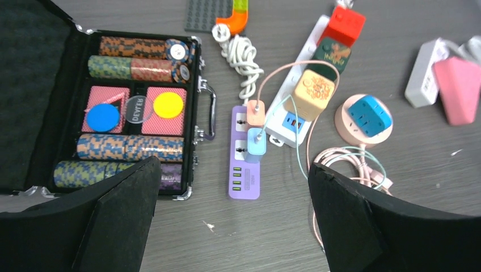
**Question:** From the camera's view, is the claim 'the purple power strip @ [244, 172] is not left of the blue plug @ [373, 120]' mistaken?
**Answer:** Yes

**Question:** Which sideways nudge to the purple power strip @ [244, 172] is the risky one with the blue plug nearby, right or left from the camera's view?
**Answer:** Right

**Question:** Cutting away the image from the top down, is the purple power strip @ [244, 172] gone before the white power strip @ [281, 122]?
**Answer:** No

